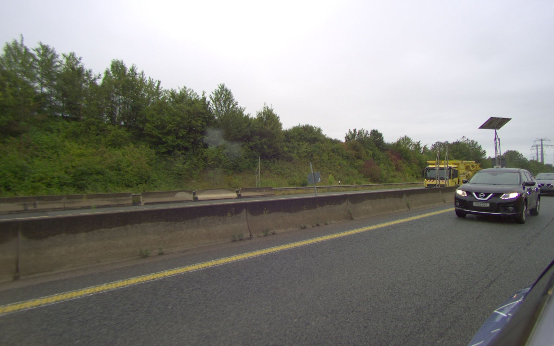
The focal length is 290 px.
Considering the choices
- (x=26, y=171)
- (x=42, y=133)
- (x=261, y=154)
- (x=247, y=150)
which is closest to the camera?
(x=26, y=171)

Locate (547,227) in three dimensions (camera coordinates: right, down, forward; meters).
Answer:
(7.57, 1.52, 7.91)

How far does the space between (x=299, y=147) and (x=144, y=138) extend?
26.2m

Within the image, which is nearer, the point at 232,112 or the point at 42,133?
the point at 42,133

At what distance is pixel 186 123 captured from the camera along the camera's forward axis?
1257 inches

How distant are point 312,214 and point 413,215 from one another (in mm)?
4256

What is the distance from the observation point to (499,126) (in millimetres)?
28000

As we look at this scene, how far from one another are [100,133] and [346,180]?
1301 inches

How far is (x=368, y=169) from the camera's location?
5164 cm

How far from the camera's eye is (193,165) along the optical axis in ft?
109

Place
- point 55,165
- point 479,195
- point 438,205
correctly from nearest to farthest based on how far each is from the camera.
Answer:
point 479,195 → point 438,205 → point 55,165

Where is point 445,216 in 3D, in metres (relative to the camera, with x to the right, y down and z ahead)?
(5.84, 1.51, 9.72)

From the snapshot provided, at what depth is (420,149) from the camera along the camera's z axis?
254 feet

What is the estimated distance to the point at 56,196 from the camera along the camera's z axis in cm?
1812

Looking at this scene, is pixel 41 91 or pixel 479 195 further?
pixel 41 91

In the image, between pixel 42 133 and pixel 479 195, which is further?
pixel 42 133

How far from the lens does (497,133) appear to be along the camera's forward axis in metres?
27.1

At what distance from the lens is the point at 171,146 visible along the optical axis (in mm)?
31487

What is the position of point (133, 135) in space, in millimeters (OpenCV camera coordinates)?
(-15705, -3657, 32188)

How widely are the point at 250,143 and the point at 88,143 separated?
18097mm

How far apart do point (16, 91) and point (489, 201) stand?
122 feet

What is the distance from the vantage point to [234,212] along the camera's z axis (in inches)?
254

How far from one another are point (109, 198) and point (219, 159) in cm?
1605
